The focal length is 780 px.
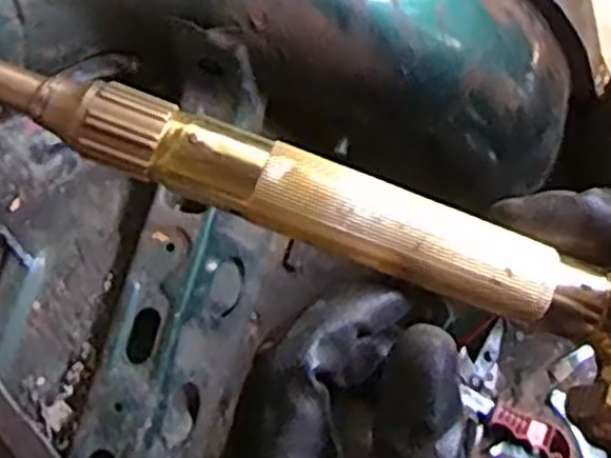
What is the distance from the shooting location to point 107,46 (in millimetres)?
586

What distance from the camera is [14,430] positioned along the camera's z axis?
1.990 ft

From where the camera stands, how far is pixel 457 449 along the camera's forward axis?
233mm

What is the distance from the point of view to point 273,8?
0.521m

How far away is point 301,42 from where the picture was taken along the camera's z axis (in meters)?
0.543

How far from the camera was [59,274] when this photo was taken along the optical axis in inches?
25.05

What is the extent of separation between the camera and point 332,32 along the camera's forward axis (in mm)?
528

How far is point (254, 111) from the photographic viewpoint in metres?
0.618

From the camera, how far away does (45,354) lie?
62.6cm
